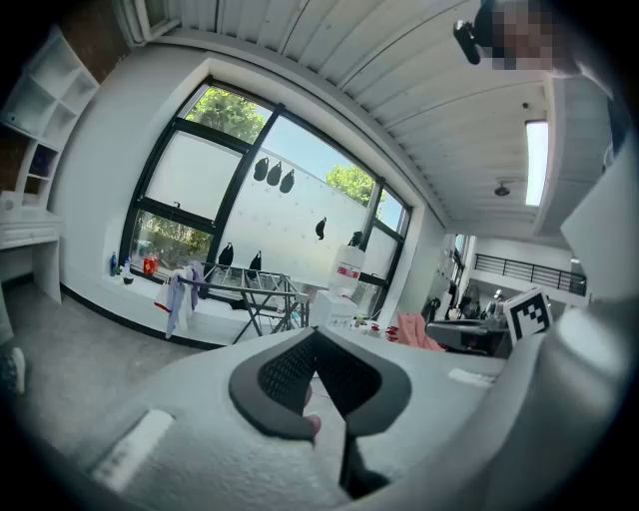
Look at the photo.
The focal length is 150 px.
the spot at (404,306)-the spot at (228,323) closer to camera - the spot at (228,323)
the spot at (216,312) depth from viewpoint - 1.13 metres
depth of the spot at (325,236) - 1.86 metres
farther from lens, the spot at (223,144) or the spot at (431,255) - the spot at (431,255)
